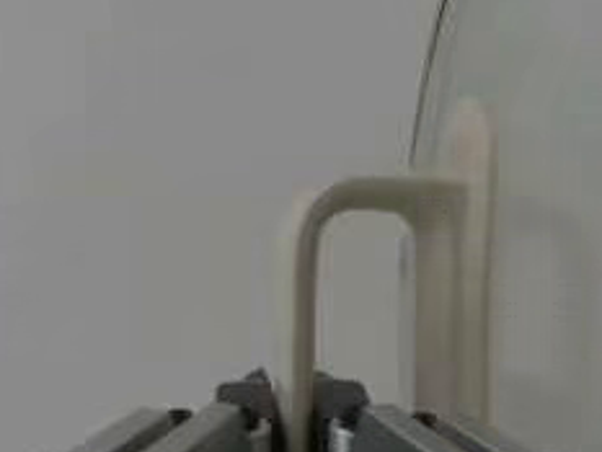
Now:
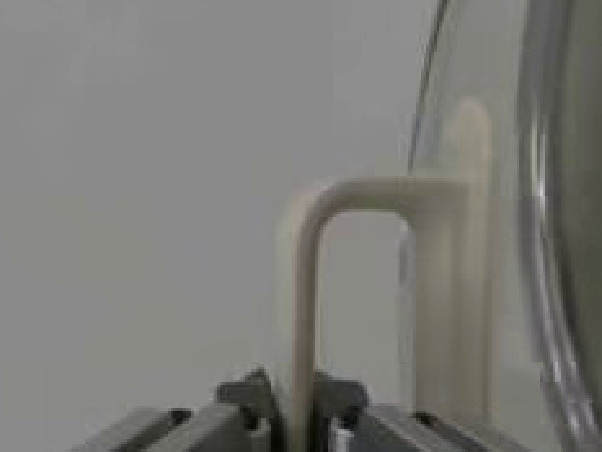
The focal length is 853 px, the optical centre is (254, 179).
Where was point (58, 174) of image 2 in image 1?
out of view
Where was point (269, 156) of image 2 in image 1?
out of view
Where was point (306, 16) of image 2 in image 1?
out of view
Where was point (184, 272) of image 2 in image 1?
out of view
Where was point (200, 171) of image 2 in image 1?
out of view
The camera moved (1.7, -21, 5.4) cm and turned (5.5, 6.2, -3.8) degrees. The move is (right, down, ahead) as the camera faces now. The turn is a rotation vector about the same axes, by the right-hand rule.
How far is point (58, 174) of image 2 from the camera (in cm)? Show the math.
In image 1: out of view, so can't triangulate
Depth by eye: about 54.8 cm
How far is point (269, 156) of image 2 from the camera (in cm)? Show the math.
In image 1: out of view, so can't triangulate
Depth by eye: about 55.0 cm
